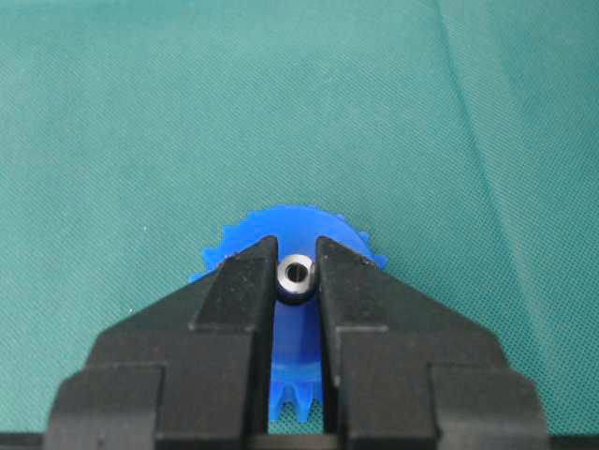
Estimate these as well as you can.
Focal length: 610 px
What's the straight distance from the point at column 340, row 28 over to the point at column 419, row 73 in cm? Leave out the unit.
4.1
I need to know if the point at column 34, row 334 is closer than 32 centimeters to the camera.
Yes
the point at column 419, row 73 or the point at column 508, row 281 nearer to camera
point at column 508, row 281
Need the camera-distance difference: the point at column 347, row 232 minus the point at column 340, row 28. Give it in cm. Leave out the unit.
-8.3
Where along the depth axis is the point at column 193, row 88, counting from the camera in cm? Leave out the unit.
25.3
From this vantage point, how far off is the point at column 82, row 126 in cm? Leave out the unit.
24.5
